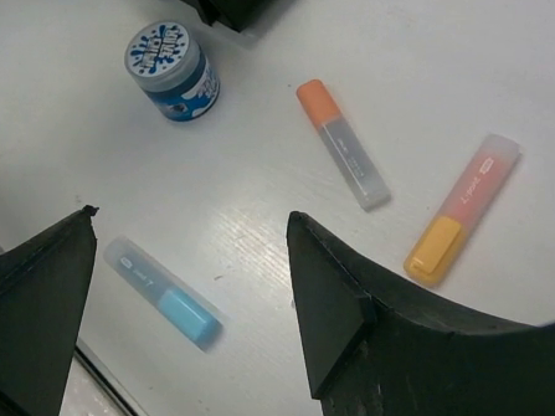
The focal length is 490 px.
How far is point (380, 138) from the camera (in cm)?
38.3
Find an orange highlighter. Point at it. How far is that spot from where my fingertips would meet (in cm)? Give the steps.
Where the fingertips would meet: at (188, 223), depth ≈ 14.9 cm
Orange highlighter: at (463, 208), depth ≈ 32.6 cm
Forward = object depth − fingertip depth = 32.6 − 14.9 = 17.7 cm
Right of the fingertips ≈ 17.8 cm
Down from the fingertips ≈ 1.3 cm
Distance = √(forward² + right² + down²) = √(17.7² + 17.8² + 1.3²) = 25.1 cm
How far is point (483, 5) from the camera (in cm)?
40.3
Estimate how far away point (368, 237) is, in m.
0.353
